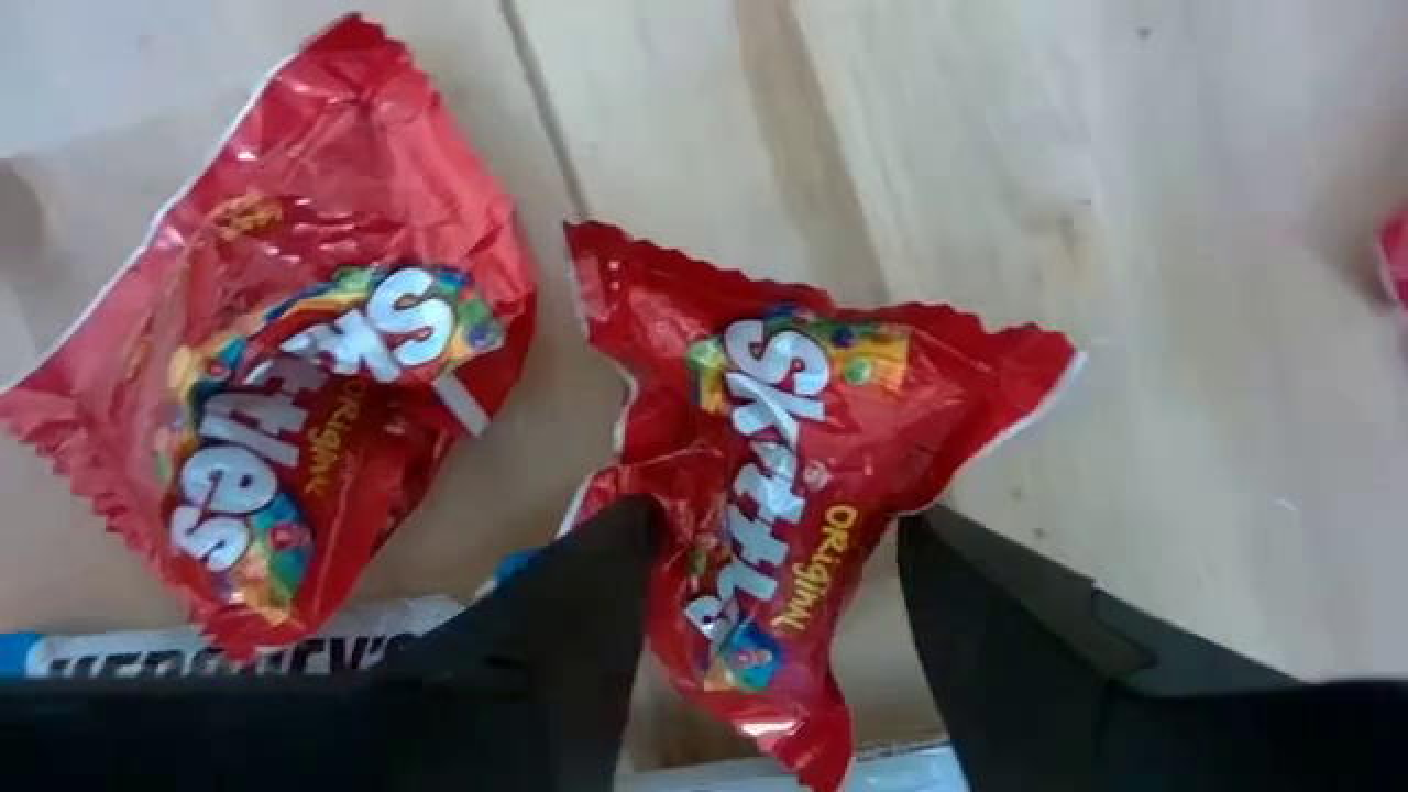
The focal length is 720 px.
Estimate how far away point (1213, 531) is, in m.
0.130
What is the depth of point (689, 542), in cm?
9.8
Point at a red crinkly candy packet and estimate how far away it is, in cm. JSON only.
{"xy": [251, 399], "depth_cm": 9.4}
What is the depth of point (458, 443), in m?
0.114
